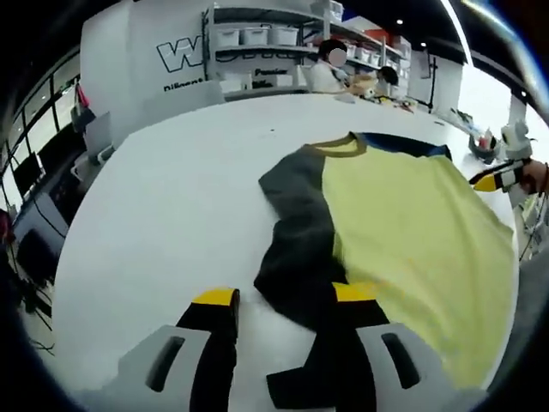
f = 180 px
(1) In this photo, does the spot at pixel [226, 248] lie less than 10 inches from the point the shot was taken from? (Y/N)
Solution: Y
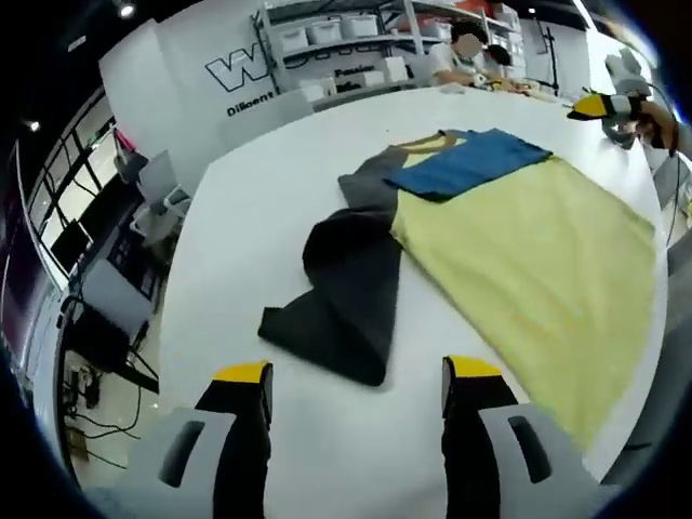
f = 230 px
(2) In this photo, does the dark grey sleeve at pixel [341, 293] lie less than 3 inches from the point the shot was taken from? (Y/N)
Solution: N
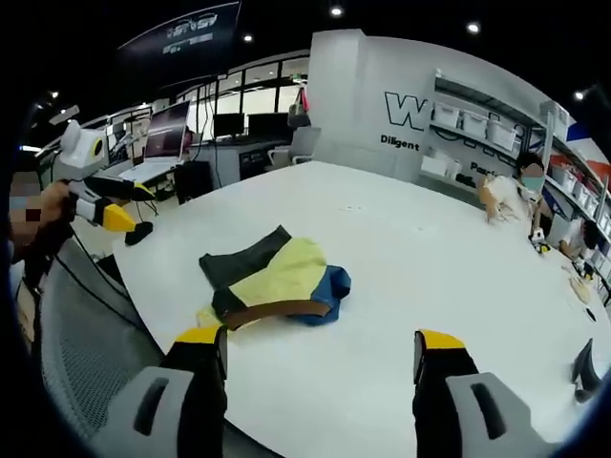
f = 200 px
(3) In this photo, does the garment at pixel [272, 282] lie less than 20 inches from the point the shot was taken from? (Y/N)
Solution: Y
